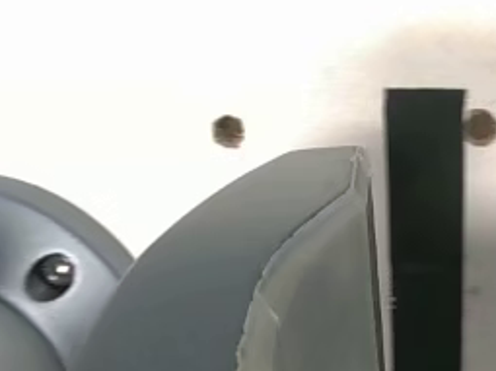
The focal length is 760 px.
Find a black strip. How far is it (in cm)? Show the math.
Position in the image: (425, 117)
Edge pixels: (391, 270), (461, 270)
Apparent size = 461 − 391 = 70 px
Real size ≈ 1.9 cm
Depth = focal length × real size / apparent size = 760 × 1.9 / 70 = 20.6 cm
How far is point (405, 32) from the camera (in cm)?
18.3
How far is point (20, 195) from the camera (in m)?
0.20
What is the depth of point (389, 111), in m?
0.19
